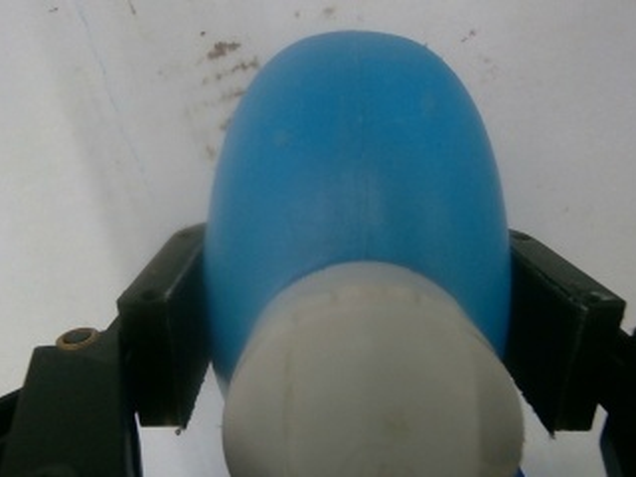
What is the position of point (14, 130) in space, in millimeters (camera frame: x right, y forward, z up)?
(-160, 221, 57)

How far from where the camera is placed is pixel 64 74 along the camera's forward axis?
21.4 cm

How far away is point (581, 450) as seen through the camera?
264 mm

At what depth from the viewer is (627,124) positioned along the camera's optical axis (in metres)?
0.22

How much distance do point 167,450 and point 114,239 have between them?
140 millimetres

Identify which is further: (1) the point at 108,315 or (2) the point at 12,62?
(1) the point at 108,315

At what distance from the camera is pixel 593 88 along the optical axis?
212 mm

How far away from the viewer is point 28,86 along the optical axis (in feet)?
0.71

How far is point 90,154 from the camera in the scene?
22.4cm

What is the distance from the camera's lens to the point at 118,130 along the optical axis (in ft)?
0.72

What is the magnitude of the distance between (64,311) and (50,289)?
0.049 feet

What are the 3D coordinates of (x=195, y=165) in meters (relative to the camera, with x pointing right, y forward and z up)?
(-0.064, 0.224, 0.038)

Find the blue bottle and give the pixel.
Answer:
(362, 169)

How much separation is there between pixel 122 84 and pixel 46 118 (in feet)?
0.15

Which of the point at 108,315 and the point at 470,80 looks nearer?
the point at 470,80

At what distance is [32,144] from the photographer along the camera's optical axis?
0.22m

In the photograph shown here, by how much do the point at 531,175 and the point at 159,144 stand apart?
0.19m
